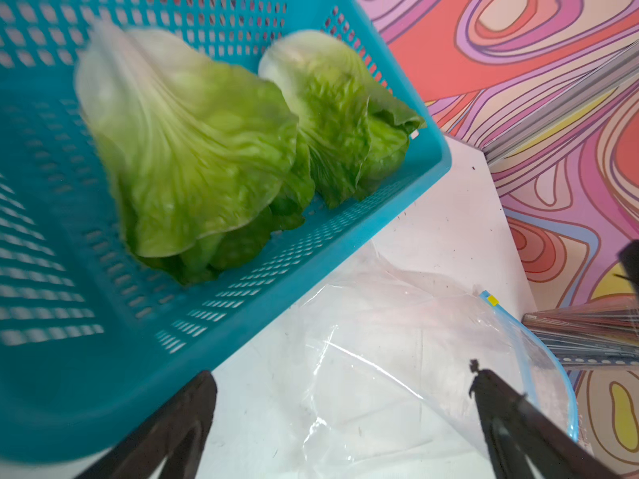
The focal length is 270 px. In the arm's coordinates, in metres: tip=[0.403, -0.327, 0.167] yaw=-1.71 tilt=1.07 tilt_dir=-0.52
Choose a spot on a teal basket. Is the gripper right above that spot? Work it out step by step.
Teal basket: pixel (85, 336)
Where the gripper would land: (235, 386)
Offset right in the picture: about -0.090 m
Offset up in the picture: about 0.022 m
Picture right, in the arm's axes = (cos(yaw), sin(yaw)) = (cos(-1.71), sin(-1.71)) = (-0.139, -0.990)
Picture up, in the arm's axes = (-sin(yaw), cos(yaw)) = (0.990, -0.139)
Move = offset right * picture right + offset up * picture up = -0.090 * (-0.139, -0.990) + 0.022 * (0.990, -0.139) = (0.034, 0.086) m
Target = tip + move = (0.403, -0.327) + (0.034, 0.086) = (0.437, -0.241) m
Length of the move = sqrt(0.034^2 + 0.086^2) = 0.092 m
Lined up (within 0.02 m)? 0.092 >= 0.02, so no
